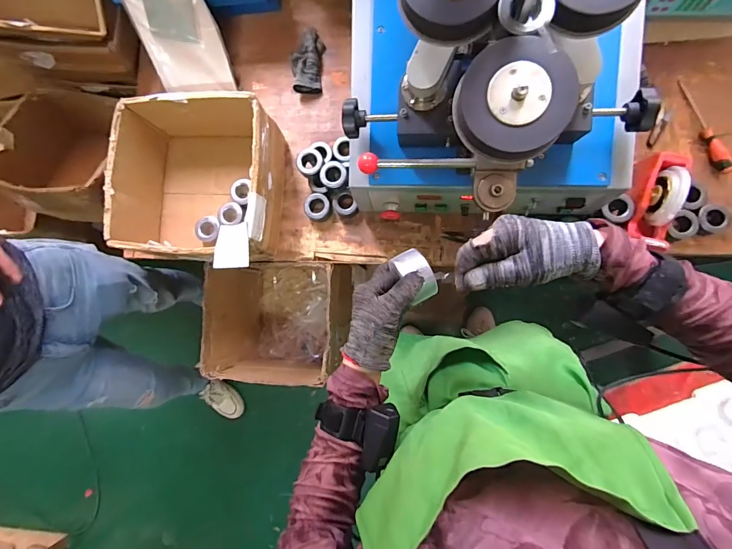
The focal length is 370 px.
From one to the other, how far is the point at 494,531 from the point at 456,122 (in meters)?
0.436

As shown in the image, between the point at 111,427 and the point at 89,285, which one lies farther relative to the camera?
the point at 111,427

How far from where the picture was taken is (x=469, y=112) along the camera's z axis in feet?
1.454

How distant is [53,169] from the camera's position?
1.113 m

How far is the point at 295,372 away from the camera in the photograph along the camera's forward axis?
97.9cm

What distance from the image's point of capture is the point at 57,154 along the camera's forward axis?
1.110 meters

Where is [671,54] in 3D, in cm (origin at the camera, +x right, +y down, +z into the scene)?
(67.0, -48.3, 80.2)

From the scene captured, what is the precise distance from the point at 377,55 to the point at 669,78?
66.3 cm

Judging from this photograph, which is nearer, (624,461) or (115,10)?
(624,461)

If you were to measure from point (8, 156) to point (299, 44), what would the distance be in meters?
0.871

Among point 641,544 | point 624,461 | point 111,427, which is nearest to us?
point 641,544

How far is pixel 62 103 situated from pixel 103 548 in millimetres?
1823

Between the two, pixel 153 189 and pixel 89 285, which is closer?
pixel 89 285

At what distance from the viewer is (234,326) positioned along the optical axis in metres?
1.004

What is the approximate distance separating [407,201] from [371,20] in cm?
33.3

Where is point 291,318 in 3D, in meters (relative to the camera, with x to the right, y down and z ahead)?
(-0.233, 0.136, 1.138)

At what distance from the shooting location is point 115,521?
5.517ft

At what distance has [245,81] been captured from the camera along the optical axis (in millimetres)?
935

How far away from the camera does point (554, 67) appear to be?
42.1 centimetres

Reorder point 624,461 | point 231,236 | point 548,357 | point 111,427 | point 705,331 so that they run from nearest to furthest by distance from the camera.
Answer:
point 624,461 → point 705,331 → point 548,357 → point 231,236 → point 111,427

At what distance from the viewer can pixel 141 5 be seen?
79.8 centimetres

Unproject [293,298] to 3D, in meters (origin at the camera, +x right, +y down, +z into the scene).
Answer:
(-0.236, 0.077, 1.190)

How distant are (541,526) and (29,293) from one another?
798 mm
